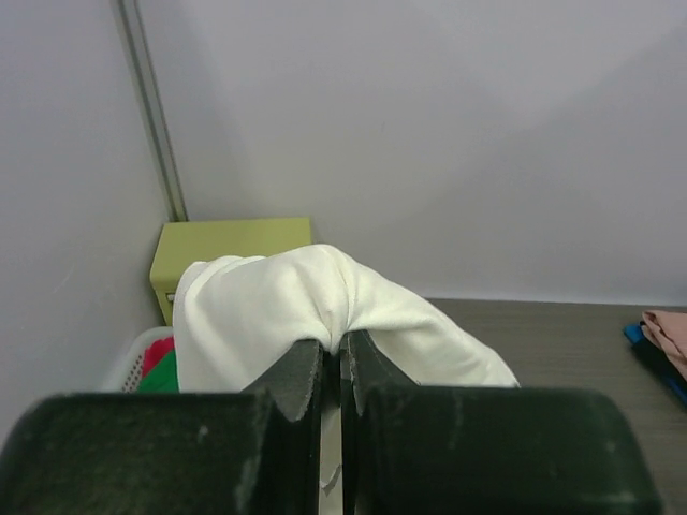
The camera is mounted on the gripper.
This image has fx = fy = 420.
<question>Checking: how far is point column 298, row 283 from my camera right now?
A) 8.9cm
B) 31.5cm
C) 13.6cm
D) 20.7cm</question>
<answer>C)</answer>
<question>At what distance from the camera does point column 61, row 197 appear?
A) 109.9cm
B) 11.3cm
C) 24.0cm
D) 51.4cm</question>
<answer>D)</answer>
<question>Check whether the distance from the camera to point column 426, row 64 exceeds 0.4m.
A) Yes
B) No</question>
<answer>A)</answer>
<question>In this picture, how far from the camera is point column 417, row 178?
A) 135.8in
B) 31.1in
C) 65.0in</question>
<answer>B)</answer>
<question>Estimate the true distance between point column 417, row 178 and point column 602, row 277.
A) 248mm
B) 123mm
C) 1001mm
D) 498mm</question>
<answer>D)</answer>
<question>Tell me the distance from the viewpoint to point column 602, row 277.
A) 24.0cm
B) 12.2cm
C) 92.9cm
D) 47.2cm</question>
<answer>C)</answer>
